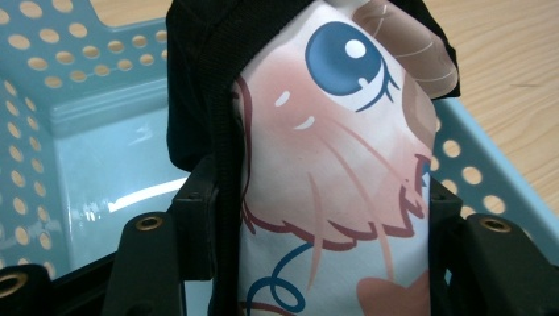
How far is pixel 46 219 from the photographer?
0.153m

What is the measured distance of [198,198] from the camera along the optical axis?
0.072m

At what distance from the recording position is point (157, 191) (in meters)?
0.184

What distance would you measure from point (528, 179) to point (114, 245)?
294 millimetres

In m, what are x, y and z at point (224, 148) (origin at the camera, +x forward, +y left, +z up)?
(0.068, 0.013, 0.002)

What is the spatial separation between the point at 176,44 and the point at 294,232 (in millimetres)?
57

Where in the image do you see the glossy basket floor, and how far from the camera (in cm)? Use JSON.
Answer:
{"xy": [112, 173], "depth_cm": 18.6}

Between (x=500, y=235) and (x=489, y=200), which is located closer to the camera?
(x=500, y=235)

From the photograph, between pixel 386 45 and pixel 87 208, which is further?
pixel 87 208

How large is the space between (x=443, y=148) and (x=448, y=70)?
6.9cm

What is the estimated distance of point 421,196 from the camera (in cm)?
6.1

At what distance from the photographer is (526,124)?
243mm

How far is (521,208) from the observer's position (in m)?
0.116

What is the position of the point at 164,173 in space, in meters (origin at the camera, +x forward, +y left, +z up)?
(0.190, 0.077, -0.010)

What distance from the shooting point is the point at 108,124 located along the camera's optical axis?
20.1 cm

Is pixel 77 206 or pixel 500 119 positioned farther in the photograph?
pixel 500 119

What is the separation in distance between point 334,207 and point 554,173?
0.263m

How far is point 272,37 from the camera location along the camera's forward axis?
62 mm
